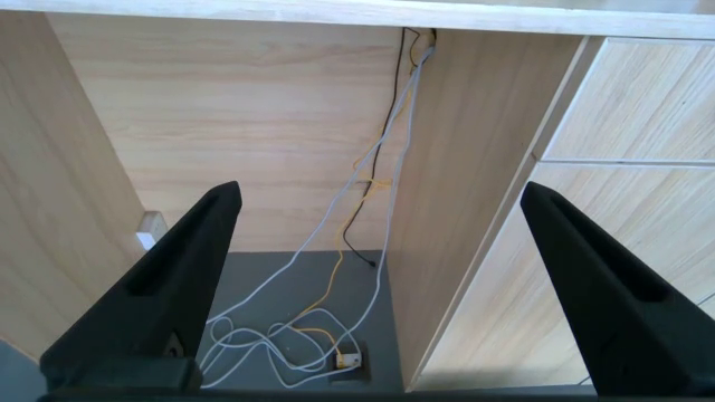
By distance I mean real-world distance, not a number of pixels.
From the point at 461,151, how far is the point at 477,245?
0.500ft

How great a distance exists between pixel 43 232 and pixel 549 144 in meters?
0.853

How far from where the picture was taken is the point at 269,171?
3.318 ft

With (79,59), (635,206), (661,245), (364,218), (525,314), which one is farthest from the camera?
(364,218)

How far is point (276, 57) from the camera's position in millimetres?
792

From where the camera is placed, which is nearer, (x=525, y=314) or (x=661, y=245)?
(x=661, y=245)

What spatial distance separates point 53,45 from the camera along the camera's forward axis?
0.733 m

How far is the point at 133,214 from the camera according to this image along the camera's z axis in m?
1.007

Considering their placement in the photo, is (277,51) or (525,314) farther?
(277,51)

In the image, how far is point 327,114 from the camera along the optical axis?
35.14 inches

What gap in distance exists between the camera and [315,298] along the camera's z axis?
1154mm

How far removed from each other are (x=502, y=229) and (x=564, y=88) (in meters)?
0.181

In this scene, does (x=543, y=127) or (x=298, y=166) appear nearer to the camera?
(x=543, y=127)

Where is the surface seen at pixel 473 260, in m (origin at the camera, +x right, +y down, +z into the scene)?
(0.166, 0.070, 0.542)

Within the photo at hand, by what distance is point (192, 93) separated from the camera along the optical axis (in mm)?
840

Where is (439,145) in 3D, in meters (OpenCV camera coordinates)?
(0.151, -0.122, 0.692)

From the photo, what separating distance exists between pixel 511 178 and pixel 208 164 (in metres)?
0.799

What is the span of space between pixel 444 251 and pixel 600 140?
13.77 inches

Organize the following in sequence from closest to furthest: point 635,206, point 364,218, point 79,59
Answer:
point 635,206
point 79,59
point 364,218

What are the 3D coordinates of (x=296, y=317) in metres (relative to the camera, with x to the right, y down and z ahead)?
(-0.179, 0.311, 1.112)

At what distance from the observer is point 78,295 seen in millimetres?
807

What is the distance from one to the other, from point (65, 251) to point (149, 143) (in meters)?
0.309

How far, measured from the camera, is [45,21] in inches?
28.28
